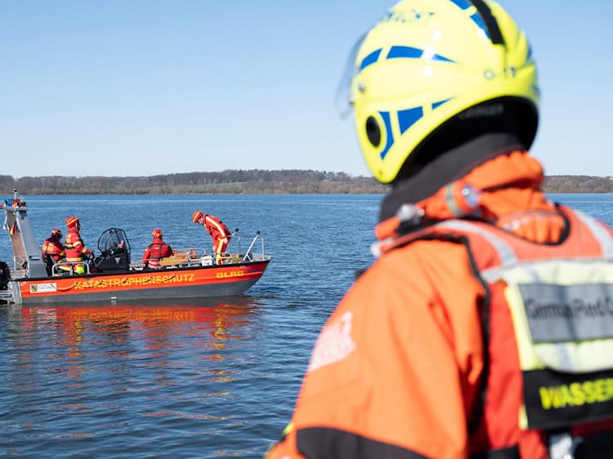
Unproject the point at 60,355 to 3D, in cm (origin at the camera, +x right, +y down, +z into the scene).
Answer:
(-555, 284, 1700)

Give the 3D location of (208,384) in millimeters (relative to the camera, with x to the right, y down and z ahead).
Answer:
(-1866, 2958, 14358)

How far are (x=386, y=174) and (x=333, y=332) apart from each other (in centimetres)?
50

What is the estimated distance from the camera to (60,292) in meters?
22.0

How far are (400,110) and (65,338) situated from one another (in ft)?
59.8

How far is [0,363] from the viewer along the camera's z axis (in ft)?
54.0

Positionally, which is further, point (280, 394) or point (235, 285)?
point (235, 285)

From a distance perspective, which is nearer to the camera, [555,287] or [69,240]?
[555,287]

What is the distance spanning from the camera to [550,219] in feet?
5.31

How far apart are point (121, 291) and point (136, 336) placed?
3932mm

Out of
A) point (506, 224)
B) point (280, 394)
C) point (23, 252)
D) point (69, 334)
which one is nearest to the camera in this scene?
point (506, 224)

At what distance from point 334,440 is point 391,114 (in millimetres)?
767

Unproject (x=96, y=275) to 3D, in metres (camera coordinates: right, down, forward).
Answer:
(-6.06, 1.34, 21.74)

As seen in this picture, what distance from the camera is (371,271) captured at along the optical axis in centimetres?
147

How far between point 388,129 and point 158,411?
460 inches

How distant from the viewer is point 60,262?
22.1 m

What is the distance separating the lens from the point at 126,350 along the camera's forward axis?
17.1m

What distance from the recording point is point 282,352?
1691cm

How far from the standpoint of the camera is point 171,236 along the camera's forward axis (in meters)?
53.3

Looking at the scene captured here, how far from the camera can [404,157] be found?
1726 mm

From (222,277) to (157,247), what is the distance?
2.12 m

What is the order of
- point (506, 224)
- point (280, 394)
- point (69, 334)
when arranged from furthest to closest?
point (69, 334)
point (280, 394)
point (506, 224)
